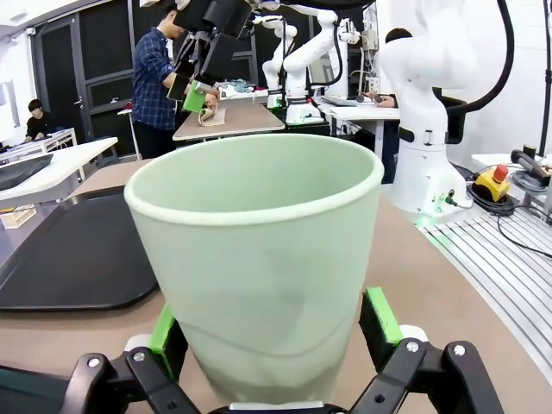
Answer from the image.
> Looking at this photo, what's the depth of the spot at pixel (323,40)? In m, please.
Roughly 1.52 m from the viewpoint.
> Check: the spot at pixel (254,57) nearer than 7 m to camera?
yes
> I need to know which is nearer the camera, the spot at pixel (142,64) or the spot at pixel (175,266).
Pretty sure it's the spot at pixel (175,266).
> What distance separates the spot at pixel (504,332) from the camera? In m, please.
Its depth is about 0.20 m.
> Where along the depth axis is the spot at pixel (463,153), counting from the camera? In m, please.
About 3.10 m from the camera.
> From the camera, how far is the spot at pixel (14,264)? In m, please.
Roughly 0.32 m.
